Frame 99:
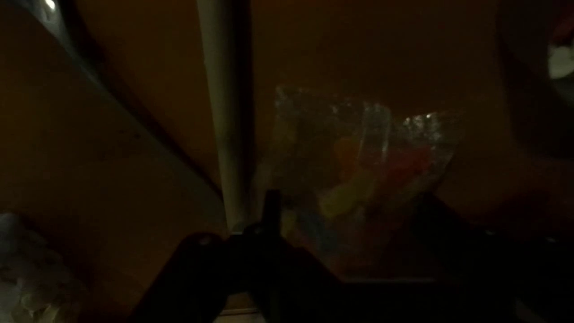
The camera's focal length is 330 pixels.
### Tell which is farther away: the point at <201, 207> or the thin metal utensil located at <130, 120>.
the point at <201, 207>

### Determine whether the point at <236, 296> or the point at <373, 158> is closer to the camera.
the point at <373, 158>

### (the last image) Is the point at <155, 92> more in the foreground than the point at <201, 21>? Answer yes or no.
no

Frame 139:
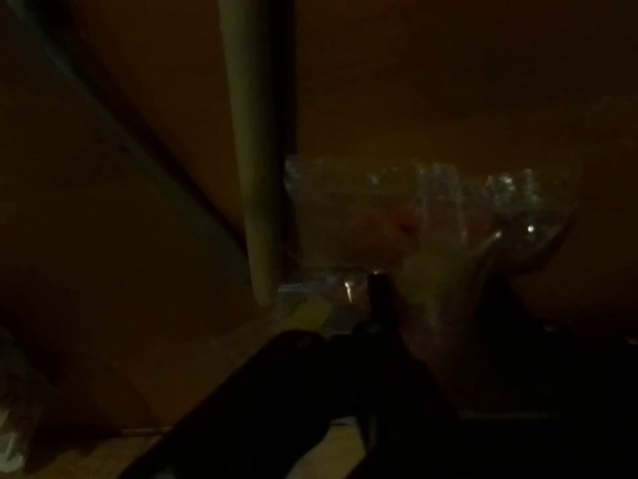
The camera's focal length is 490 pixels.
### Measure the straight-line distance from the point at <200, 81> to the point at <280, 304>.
8.5 cm

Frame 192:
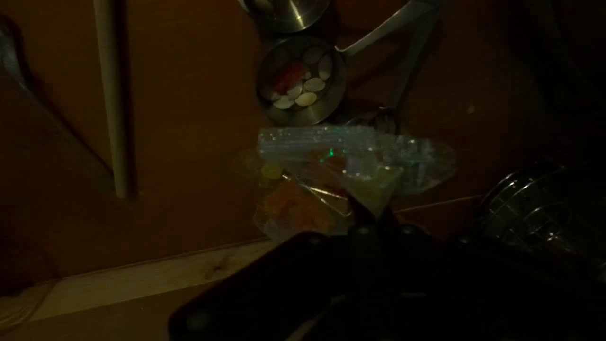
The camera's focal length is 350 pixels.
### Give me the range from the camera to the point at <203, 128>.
29.9 cm

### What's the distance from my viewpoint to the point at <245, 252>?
37.2 cm

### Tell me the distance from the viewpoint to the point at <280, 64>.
26.8 cm

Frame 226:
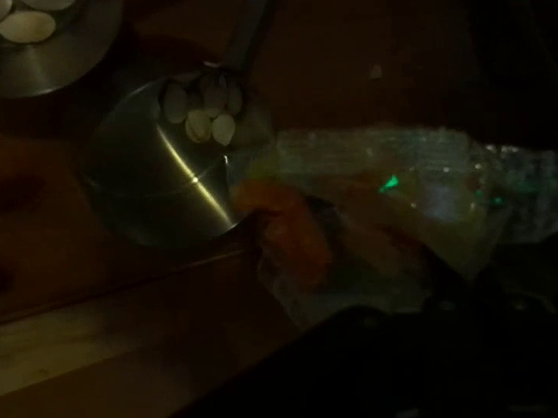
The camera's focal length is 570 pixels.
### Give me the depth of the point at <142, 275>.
33.1 cm

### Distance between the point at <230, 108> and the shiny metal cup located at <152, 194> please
5.3 cm

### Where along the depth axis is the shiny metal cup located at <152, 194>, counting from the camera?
26.2 cm

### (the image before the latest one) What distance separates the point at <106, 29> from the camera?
24.0 cm

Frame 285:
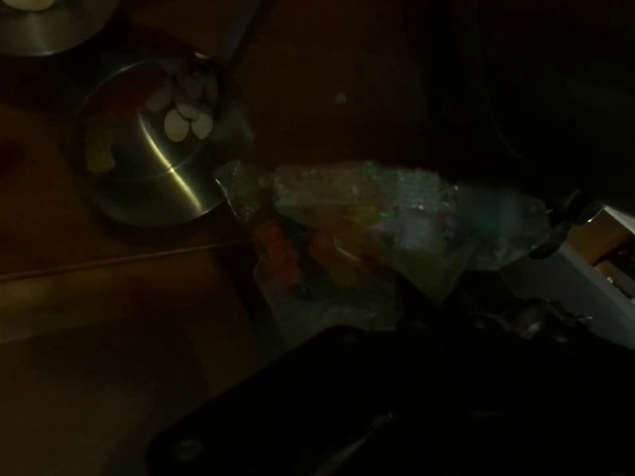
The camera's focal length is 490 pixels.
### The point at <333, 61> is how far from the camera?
28.1 cm

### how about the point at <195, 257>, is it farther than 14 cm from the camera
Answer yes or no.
yes

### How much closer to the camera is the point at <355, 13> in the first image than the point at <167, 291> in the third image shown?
21.5 cm

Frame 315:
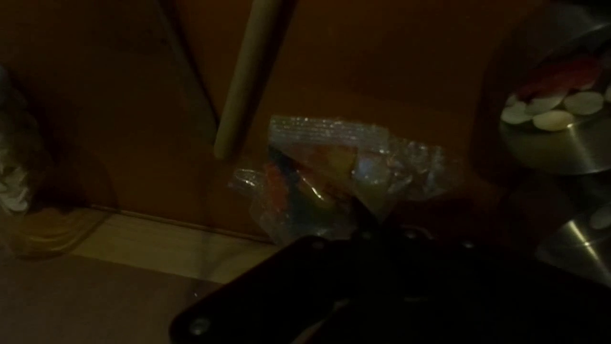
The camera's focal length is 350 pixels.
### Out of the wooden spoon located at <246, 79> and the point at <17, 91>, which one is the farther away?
the point at <17, 91>

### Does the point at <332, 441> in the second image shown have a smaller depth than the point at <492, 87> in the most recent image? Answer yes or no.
no

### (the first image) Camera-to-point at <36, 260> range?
20.5 cm

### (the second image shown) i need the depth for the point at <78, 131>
15.8 cm

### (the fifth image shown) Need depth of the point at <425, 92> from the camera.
33.9 cm

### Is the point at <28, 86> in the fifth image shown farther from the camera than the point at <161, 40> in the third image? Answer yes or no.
no

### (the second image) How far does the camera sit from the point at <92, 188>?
17.2 cm

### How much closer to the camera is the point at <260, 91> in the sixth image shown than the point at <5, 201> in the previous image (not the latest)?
5.1 cm

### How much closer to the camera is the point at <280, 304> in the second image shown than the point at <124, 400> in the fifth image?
8.1 cm

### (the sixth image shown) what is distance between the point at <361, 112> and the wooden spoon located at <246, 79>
6.4 cm

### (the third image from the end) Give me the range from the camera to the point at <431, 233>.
14.8 cm

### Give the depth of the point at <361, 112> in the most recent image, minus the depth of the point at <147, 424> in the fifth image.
-7.3 cm

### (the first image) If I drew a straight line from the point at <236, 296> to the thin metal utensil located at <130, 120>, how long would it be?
14.5 cm

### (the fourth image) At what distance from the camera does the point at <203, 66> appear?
25.2 cm

